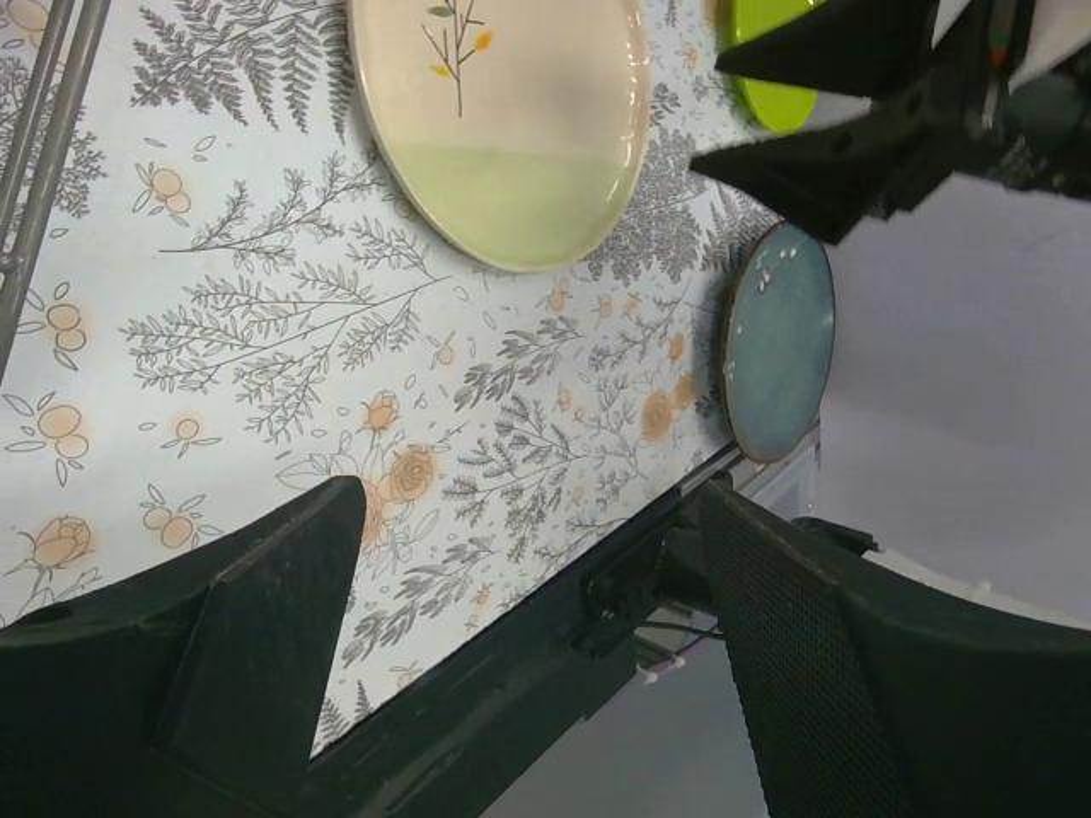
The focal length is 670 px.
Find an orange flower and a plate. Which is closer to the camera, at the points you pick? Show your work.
Orange flower: pixel (657, 409), depth ≈ 50.1 cm
Plate: pixel (505, 106), depth ≈ 35.0 cm
Compare the depths: 35.0 < 50.1
Closer to the camera: plate
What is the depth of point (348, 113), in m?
0.293
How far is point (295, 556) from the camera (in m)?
0.110
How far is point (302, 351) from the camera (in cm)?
29.5
